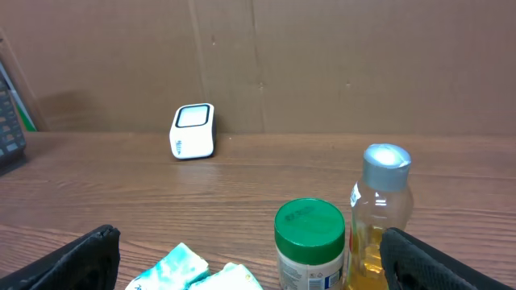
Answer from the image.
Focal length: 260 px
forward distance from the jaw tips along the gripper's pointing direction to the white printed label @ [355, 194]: 3.9in.
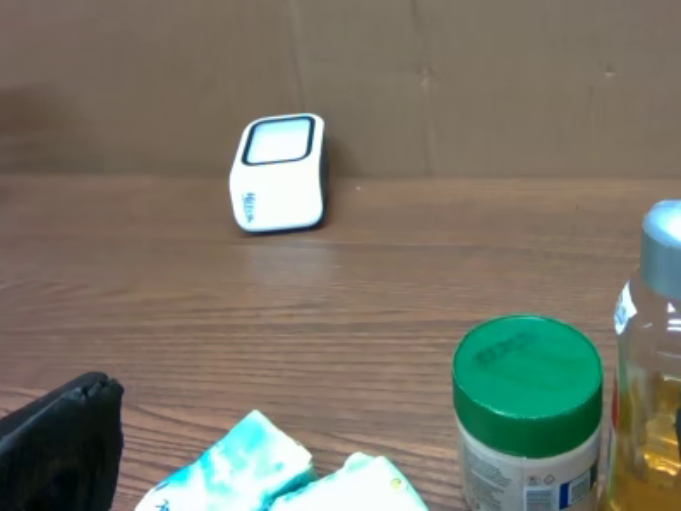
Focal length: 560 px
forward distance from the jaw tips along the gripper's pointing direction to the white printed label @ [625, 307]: 4.0in.
